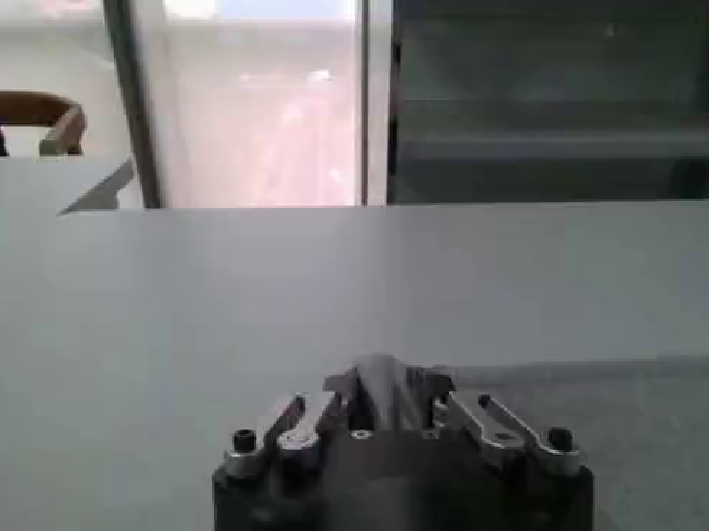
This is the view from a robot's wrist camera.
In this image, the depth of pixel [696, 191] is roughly 1.34 m.
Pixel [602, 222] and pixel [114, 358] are 0.34 m apart.
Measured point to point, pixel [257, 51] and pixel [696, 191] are 1.32 m apart.
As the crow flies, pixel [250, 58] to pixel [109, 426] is 1.39 m.
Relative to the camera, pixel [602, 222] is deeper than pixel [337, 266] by 0.05 m.
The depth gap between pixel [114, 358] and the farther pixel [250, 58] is 1.16 m.
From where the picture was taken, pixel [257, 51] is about 1.38 m away.
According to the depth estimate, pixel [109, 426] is 0.19 m from the camera.
